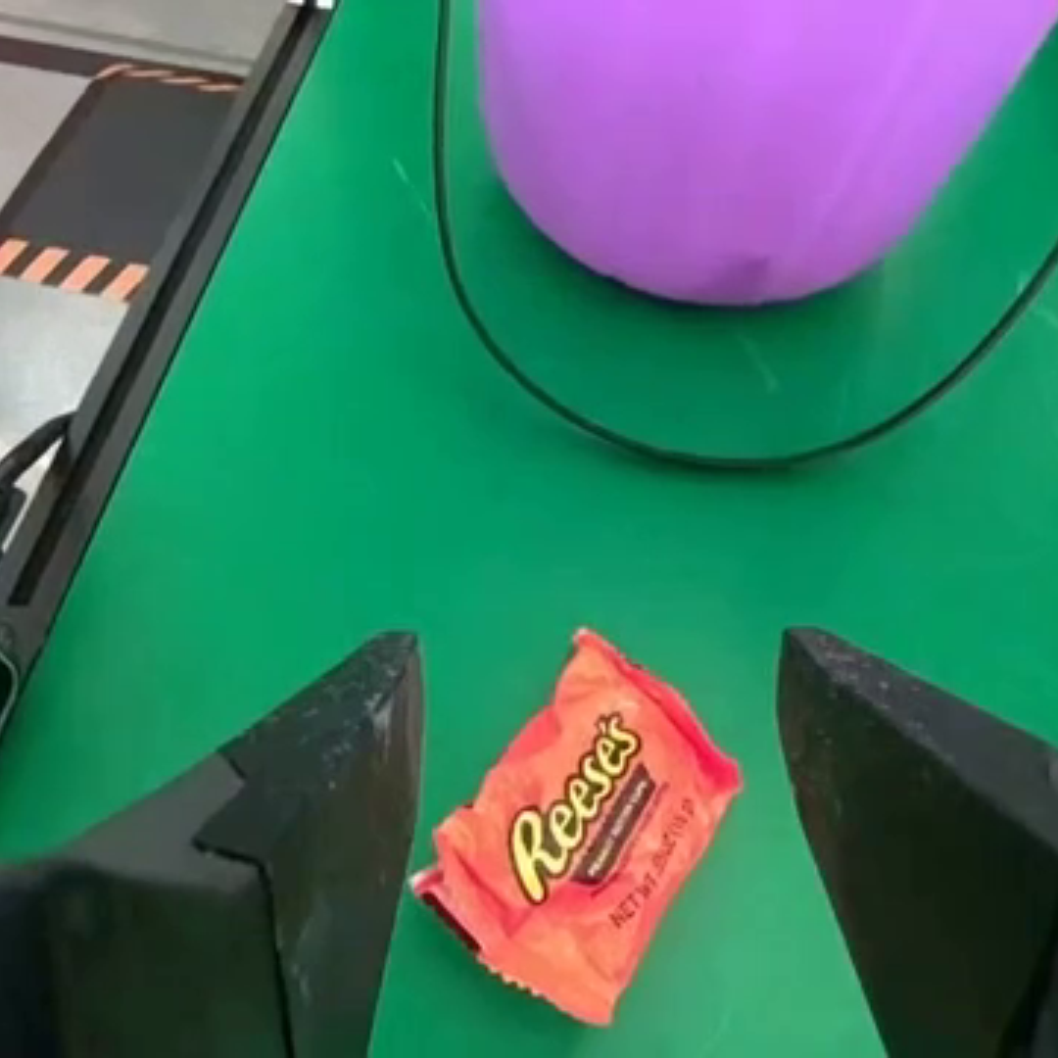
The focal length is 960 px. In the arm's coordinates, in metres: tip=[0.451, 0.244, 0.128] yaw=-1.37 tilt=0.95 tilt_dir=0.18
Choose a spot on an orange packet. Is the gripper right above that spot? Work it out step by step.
Orange packet: pixel (571, 850)
Spot straight below the gripper: (538, 893)
Error right in the picture ≈ 0.008 m
Error up in the picture ≈ 0.009 m
Picture right, in the arm's axes = (cos(yaw), sin(yaw)) = (cos(-1.37), sin(-1.37)) = (0.199, -0.980)
Picture up, in the arm's axes = (-sin(yaw), cos(yaw)) = (0.980, 0.199)
Move = error right × picture right + error up × picture up = 0.008 × (0.199, -0.980) + 0.009 × (0.980, 0.199) = (0.010, -0.006) m
New position = tip + move = (0.451, 0.244) + (0.010, -0.006) = (0.461, 0.238) m
Length of the move = √(0.010² + (-0.006)²) = 0.012 m
Lined up (within 0.02 m)? 0.012 < 0.02, so yes
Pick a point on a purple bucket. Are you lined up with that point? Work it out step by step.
Purple bucket: pixel (733, 136)
Spot straight below the gripper: (538, 893)
Error right in the picture ≈ 0.046 m
Error up in the picture ≈ 0.161 m
Picture right, in the arm's axes = (cos(yaw), sin(yaw)) = (cos(-1.37), sin(-1.37)) = (0.199, -0.980)
Picture up, in the arm's axes = (-sin(yaw), cos(yaw)) = (0.980, 0.199)
Move = error right × picture right + error up × picture up = 0.046 × (0.199, -0.980) + 0.161 × (0.980, 0.199) = (0.167, -0.013) m
New position = tip + move = (0.451, 0.244) + (0.167, -0.013) = (0.618, 0.231) m
Length of the move = √(0.167² + (-0.013)²) = 0.168 m
Lined up (within 0.02 m)? 0.168 ≥ 0.02, so no
